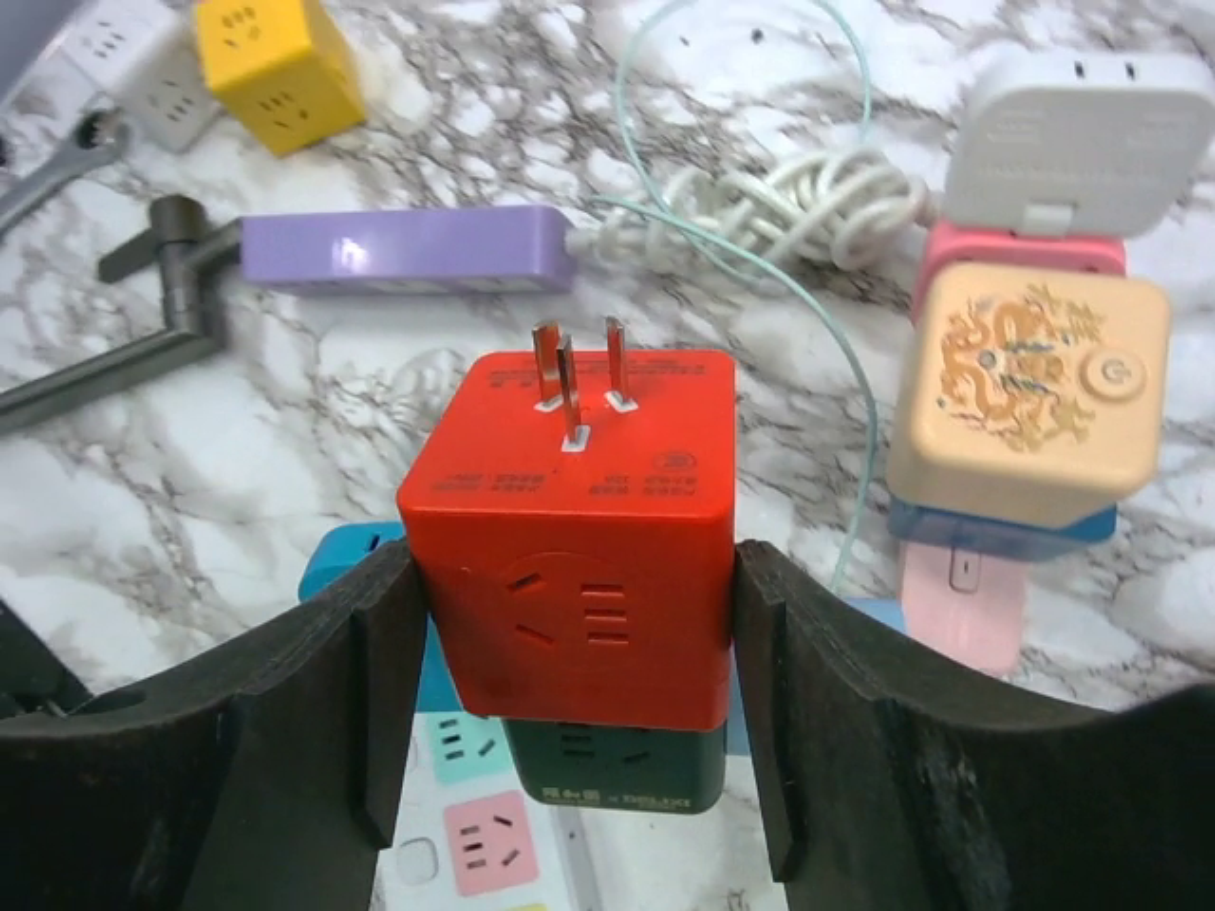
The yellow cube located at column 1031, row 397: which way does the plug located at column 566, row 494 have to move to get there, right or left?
right

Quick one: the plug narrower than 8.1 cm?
yes

